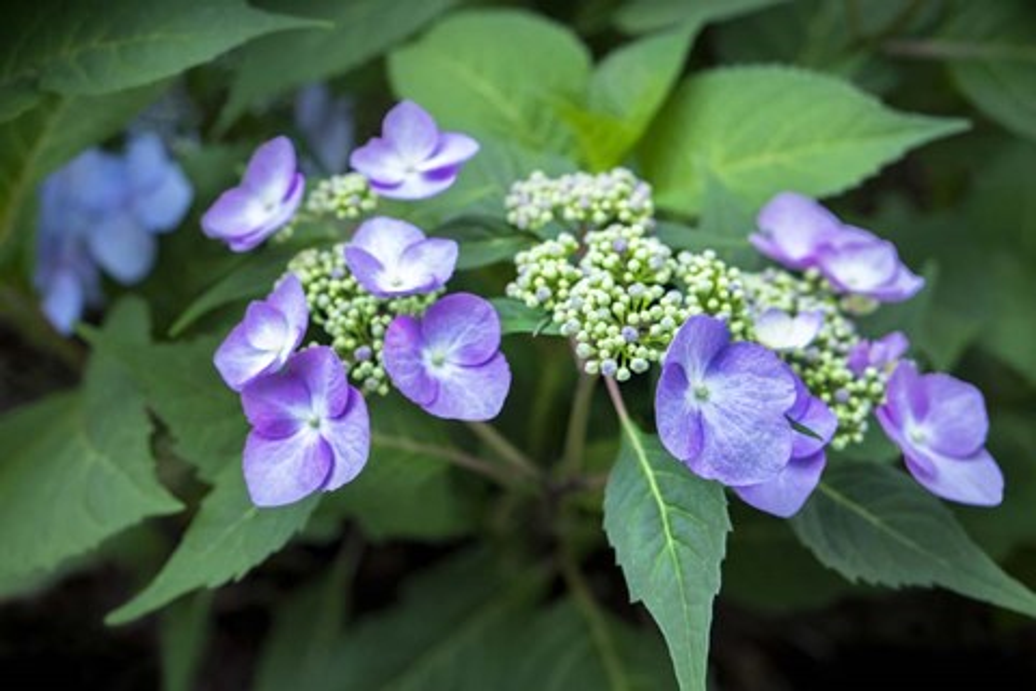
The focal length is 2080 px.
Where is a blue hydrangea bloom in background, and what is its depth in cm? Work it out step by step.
Pixel: (104, 223)
Edge pixels: (44, 312), (162, 145)
Apparent size = √((162 - 44)² + (312 - 145)²) = 204 px
Real size ≈ 6.8 cm
Distance from the camera = focal length · real size / apparent size = 2080 · 6.8 / 204 = 69.3 cm
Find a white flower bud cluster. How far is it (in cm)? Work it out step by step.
Pixel: (823, 348)
Edge pixels: (775, 268), (866, 430)
Apparent size = √((866 - 775)² + (430 - 268)²) = 186 px
Real size ≈ 4.6 cm
Distance from the camera = focal length · real size / apparent size = 2080 · 4.6 / 186 = 51.4 cm
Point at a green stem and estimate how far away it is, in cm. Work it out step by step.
Pixel: (445, 456)
Edge pixels: (372, 435), (510, 476)
Apparent size = √((510 - 372)² + (476 - 435)²) = 144 px
Real size ≈ 4.1 cm
Distance from the camera = focal length · real size / apparent size = 2080 · 4.1 / 144 = 59.2 cm
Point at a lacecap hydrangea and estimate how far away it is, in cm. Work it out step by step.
Pixel: (350, 312)
Edge pixels: (311, 493), (393, 109)
Apparent size = √((393 - 311)² + (493 - 109)²) = 393 px
Real size ≈ 9.4 cm
Distance from the camera = focal length · real size / apparent size = 2080 · 9.4 / 393 = 49.8 cm
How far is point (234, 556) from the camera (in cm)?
51.2
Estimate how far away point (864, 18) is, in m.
0.728
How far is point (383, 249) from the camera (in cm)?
50.9
